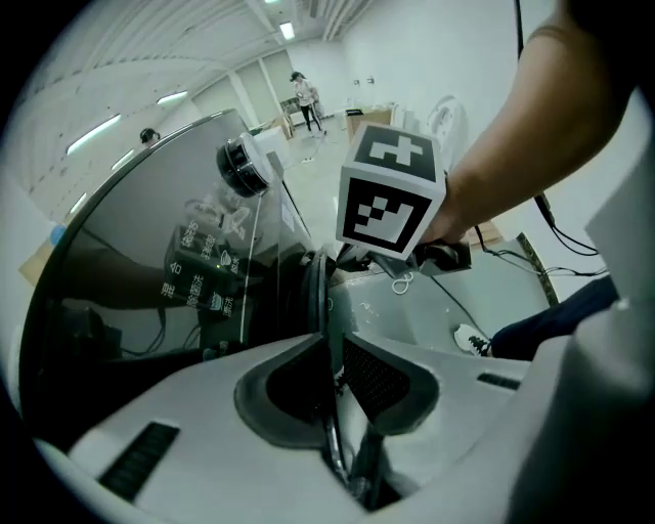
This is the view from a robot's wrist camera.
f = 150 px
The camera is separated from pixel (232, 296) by 3.3 inches.
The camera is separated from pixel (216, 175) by 3.6 inches.
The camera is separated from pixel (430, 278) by 31.0 inches.
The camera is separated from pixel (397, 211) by 3.6 inches.
